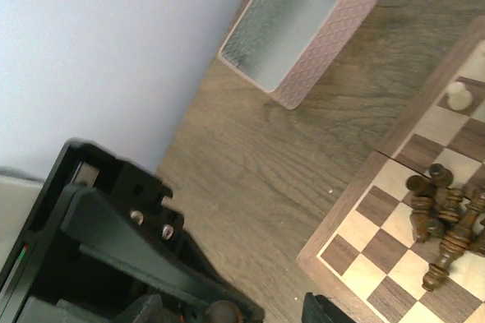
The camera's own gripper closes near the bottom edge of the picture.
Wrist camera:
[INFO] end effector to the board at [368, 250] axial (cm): 17.9
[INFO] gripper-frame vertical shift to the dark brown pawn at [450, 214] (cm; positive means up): -4.5
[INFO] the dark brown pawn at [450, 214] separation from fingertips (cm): 23.0
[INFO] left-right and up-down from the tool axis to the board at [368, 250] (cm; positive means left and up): [-12.8, -10.0]
